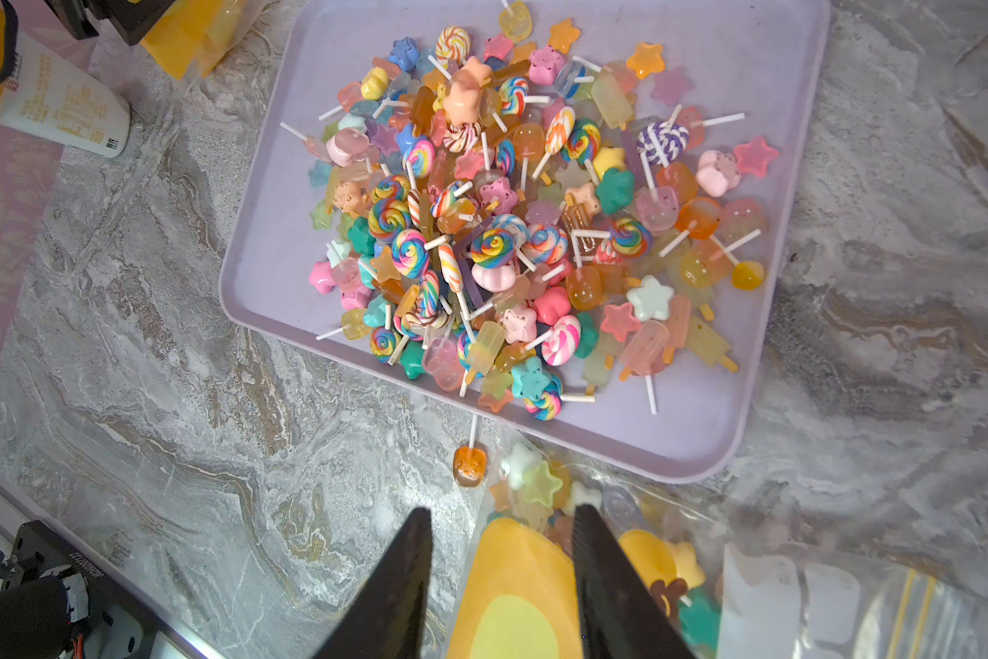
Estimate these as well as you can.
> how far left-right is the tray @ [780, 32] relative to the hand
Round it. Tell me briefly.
Something like 0.16m right.
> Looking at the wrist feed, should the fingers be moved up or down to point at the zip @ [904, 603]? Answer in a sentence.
Move down in the image.
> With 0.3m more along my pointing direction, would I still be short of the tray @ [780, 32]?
No
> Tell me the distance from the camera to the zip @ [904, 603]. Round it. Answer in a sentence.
I'd estimate 0.17m.
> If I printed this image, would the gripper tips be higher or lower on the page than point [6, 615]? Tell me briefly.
The gripper tips are higher in the image.
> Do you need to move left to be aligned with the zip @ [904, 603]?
No
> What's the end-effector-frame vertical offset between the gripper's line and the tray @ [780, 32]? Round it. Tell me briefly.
Should be 0.12m up.
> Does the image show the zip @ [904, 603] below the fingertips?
Yes.
